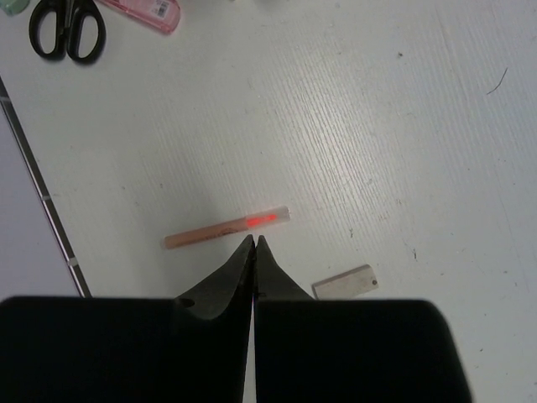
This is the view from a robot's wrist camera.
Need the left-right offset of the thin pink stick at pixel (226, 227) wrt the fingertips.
3 centimeters left.
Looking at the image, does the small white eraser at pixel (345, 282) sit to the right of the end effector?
Yes.
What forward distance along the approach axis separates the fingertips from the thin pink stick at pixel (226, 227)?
9 centimeters.
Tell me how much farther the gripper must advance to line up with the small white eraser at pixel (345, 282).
5 centimeters.
